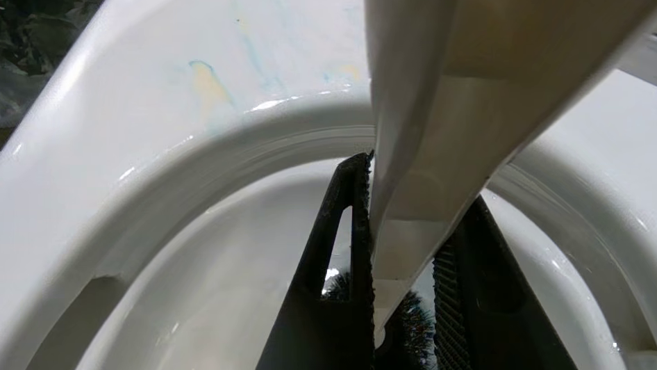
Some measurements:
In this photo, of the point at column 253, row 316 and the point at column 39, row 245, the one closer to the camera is the point at column 39, row 245.
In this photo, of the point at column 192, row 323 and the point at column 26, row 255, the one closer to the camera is the point at column 26, row 255.
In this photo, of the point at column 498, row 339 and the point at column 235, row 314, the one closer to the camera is the point at column 498, row 339.
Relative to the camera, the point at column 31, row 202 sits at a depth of 18.7 centimetres.
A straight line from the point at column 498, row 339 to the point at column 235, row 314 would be 24.5 centimetres long.
